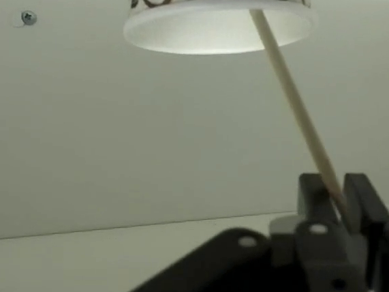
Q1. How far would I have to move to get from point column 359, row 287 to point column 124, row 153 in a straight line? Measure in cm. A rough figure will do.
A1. About 40 cm.

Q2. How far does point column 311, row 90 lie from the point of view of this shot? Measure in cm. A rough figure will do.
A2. That's 51 cm.

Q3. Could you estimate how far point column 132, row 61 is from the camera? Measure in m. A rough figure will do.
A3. That's 0.49 m.

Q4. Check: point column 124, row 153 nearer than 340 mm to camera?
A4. No

